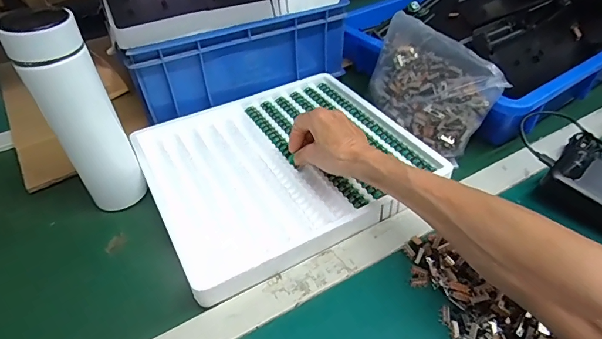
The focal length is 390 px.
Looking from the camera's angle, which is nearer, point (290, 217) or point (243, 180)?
point (290, 217)

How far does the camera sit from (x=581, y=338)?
0.772ft

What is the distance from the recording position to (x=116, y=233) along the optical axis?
452mm

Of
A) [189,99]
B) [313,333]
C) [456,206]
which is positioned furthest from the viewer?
[189,99]

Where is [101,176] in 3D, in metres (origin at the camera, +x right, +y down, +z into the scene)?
(-0.226, 0.008, 0.446)

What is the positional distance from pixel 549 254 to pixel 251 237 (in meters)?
0.26

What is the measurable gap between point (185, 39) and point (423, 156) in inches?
13.53

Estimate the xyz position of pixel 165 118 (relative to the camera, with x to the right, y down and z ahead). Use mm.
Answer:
(-196, -73, 569)

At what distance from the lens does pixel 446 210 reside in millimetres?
312

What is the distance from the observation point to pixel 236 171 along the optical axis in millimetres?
493

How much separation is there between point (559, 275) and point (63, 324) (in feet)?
1.38

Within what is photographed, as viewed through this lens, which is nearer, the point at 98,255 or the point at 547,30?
the point at 98,255

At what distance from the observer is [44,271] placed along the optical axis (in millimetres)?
426

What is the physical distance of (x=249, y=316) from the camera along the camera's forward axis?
36.0cm

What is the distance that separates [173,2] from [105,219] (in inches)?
11.20

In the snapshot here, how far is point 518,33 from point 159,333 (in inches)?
21.61

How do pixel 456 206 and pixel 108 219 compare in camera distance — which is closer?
pixel 456 206

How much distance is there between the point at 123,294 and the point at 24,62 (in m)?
0.24

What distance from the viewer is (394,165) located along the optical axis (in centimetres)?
35.3

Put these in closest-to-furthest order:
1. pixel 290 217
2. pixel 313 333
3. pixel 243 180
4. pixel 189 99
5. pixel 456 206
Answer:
pixel 456 206 < pixel 313 333 < pixel 290 217 < pixel 243 180 < pixel 189 99

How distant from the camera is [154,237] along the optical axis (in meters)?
0.43

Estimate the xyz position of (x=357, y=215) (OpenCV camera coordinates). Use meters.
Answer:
(0.059, 0.048, 0.412)

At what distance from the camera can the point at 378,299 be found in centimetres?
36.3
